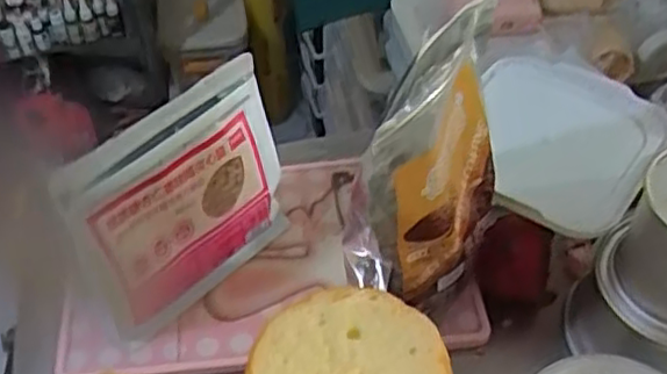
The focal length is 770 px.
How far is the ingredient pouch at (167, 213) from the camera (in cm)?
62.4
